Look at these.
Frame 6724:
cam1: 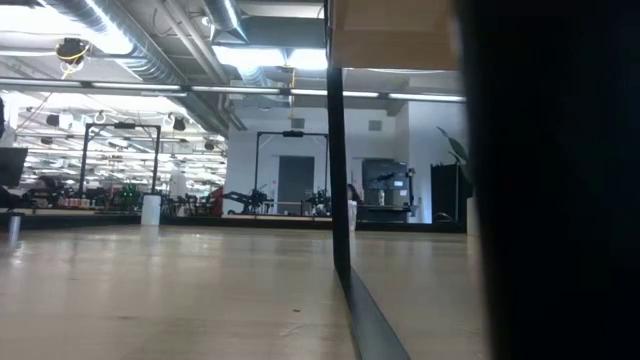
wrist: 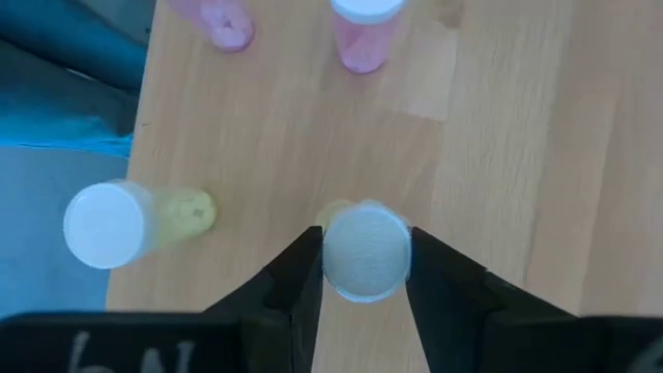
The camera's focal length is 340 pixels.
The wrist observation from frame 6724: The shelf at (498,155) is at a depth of 15.1 centimeters.
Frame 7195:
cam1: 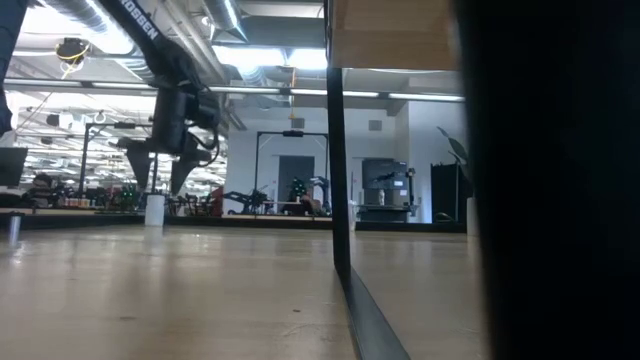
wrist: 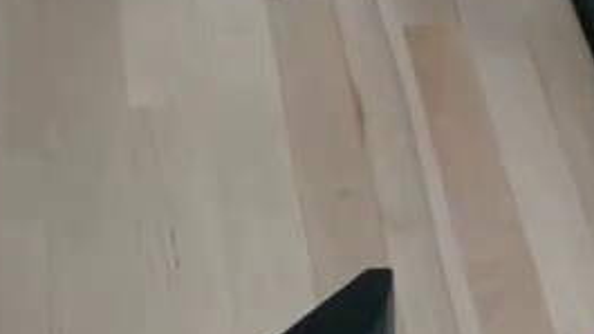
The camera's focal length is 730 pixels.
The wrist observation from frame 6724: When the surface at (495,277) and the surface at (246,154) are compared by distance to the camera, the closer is the surface at (495,277).
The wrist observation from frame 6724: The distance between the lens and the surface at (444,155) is 15.3 centimeters.
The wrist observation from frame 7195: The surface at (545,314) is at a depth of 43.0 centimeters.
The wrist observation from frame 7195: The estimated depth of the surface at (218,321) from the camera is 41.2 centimeters.
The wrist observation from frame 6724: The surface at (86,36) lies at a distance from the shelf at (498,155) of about 76.7 centimeters.
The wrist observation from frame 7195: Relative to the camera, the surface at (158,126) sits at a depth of 46.6 centimeters.
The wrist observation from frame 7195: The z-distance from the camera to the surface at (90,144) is 45.6 centimeters.
